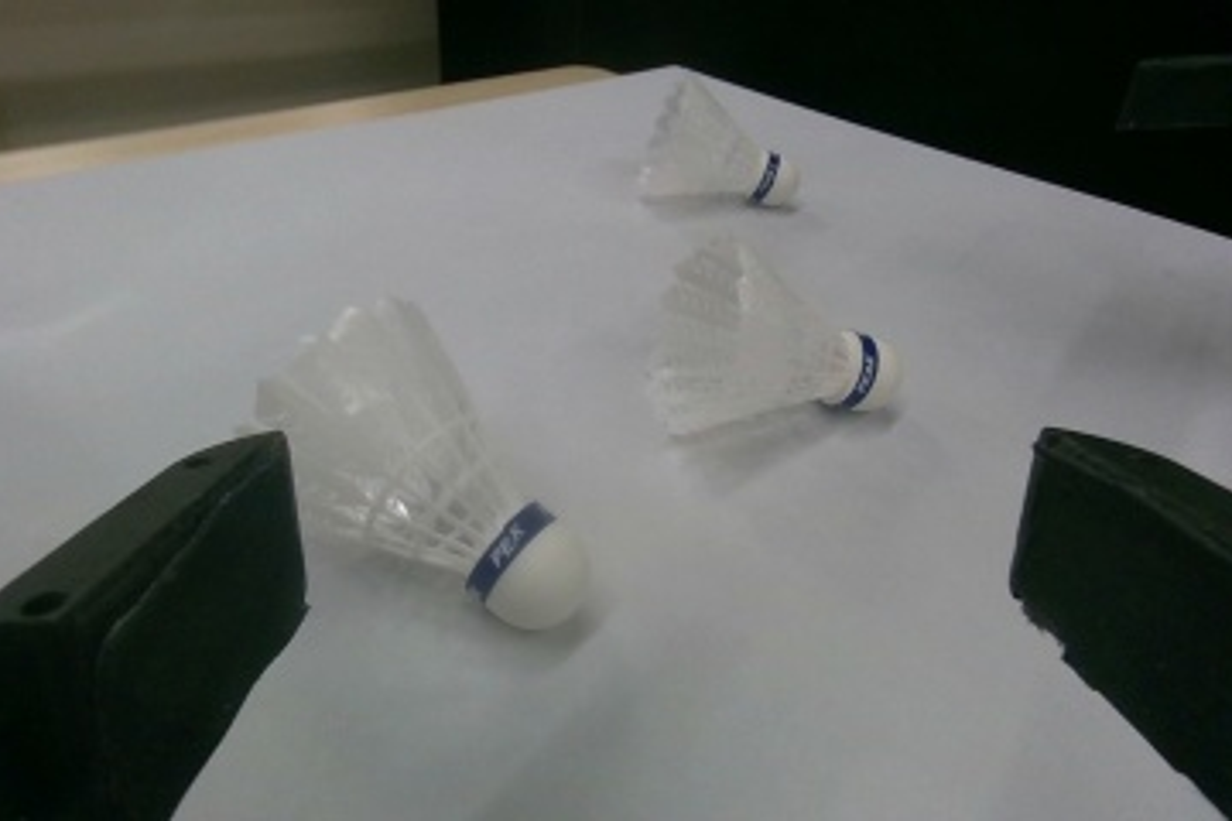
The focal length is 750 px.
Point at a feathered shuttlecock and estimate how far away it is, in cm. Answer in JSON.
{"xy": [751, 357], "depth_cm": 22.0}
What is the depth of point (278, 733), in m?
0.152
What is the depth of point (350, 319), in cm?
16.7
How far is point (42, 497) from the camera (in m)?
0.195
